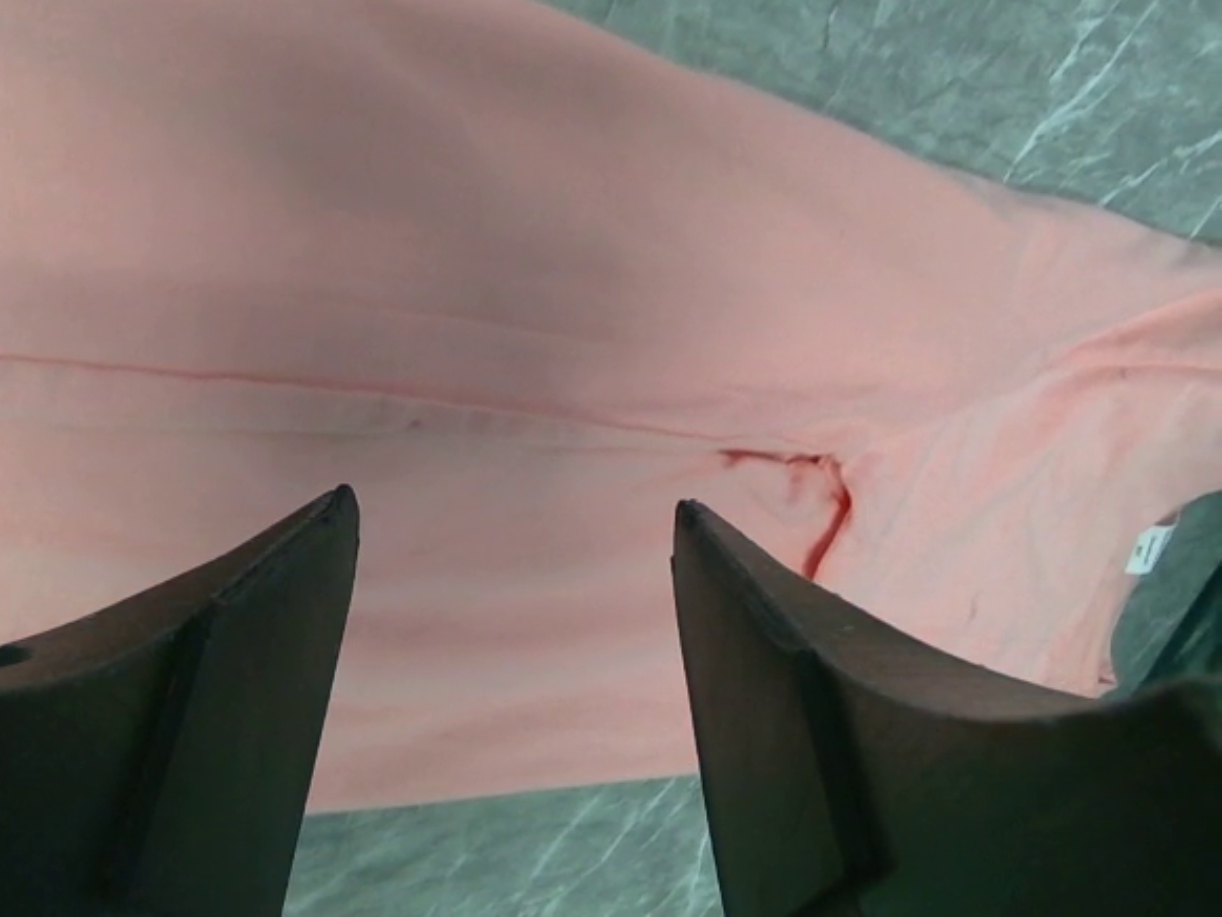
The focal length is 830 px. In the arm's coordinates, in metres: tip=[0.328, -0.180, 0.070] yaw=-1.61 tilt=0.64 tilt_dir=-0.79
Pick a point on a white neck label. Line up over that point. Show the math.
White neck label: pixel (1145, 545)
Going straight down, the gripper lands at: (413, 401)
Error right in the picture ~ 0.357 m
Error up in the picture ~ -0.137 m
Picture right, in the arm's axes = (cos(yaw), sin(yaw)) = (cos(-1.61), sin(-1.61)) = (-0.039, -0.999)
Picture up, in the arm's axes = (-sin(yaw), cos(yaw)) = (0.999, -0.039)
Move = error right * picture right + error up * picture up = 0.357 * (-0.039, -0.999) + (-0.137) * (0.999, -0.039) = (-0.151, -0.351) m
Goal = tip + move = (0.328, -0.180) + (-0.151, -0.351) = (0.177, -0.531) m
Length of the move = sqrt((-0.151)**2 + (-0.351)**2) = 0.382 m
Lined up to begin with (within 0.02 m)? 0.382 >= 0.02, so no
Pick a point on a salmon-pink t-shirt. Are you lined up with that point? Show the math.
Salmon-pink t-shirt: pixel (507, 223)
Going straight down, the gripper lands at: (413, 401)
Error right in the picture ~ 0.024 m
Error up in the picture ~ 0.041 m
Picture right, in the arm's axes = (cos(yaw), sin(yaw)) = (cos(-1.61), sin(-1.61)) = (-0.039, -0.999)
Picture up, in the arm's axes = (-sin(yaw), cos(yaw)) = (0.999, -0.039)
Move = error right * picture right + error up * picture up = 0.024 * (-0.039, -0.999) + 0.041 * (0.999, -0.039) = (0.040, -0.026) m
Goal = tip + move = (0.328, -0.180) + (0.040, -0.026) = (0.368, -0.206) m
Length of the move = sqrt(0.040**2 + (-0.026)**2) = 0.048 m
Lined up (within 0.02 m)? 0.048 >= 0.02, so no
